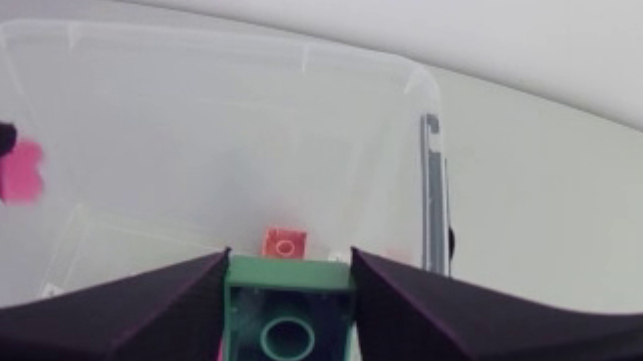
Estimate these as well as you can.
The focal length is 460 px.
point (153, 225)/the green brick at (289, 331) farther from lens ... point (153, 225)
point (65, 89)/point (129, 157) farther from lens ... point (129, 157)
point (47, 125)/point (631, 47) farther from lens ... point (631, 47)
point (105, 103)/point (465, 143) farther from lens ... point (465, 143)
